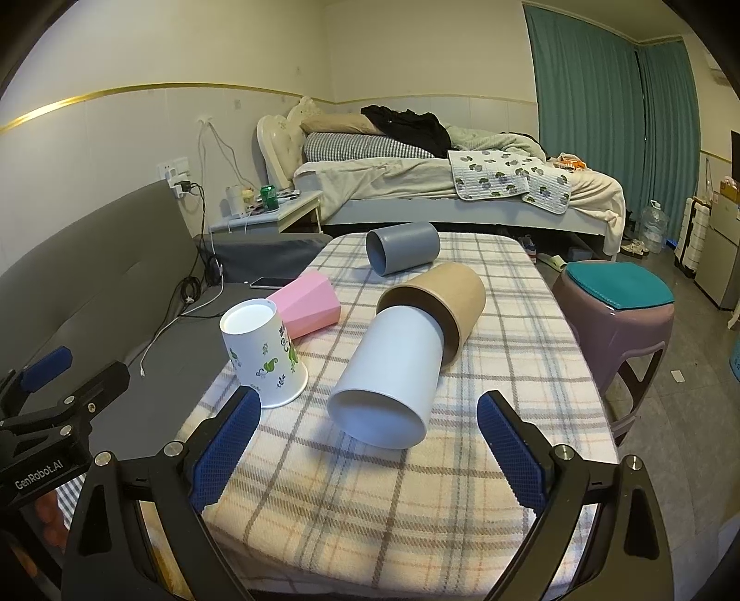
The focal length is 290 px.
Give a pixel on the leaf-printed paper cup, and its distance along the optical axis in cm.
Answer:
[265,352], 22.0 cm

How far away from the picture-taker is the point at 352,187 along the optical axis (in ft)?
4.715

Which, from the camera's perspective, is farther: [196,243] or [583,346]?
[196,243]

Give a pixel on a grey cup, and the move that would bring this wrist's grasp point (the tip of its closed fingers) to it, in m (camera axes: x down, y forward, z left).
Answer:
(401, 253), offset (-0.120, 0.277, -0.045)

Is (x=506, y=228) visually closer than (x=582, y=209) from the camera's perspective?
No

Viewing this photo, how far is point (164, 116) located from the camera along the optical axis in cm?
70.9

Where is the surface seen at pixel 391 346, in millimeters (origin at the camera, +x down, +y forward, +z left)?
(25, 199, -15)

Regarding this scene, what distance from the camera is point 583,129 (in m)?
1.893

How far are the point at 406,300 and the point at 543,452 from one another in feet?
0.628

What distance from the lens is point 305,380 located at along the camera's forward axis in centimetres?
26.4

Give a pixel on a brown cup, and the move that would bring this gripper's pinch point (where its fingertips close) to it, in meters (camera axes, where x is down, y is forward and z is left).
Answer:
(444,301), offset (-0.044, 0.091, -0.058)

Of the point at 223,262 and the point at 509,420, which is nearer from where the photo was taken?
the point at 509,420

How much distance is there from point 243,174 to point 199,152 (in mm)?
345

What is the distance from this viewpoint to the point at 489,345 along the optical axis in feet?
0.928

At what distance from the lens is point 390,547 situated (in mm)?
133

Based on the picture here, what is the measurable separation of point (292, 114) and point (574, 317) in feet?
6.506

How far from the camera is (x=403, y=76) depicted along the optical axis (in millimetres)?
2084

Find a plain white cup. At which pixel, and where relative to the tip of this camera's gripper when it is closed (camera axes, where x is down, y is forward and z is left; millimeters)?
(393, 375), offset (4, 46, -14)

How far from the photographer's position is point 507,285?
1.246 feet

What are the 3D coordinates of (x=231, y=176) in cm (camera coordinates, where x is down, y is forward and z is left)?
(-68.1, 120.4, 70.2)

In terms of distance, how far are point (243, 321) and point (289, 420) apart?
0.093m

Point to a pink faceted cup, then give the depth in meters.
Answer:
(309, 305), 0.306 meters
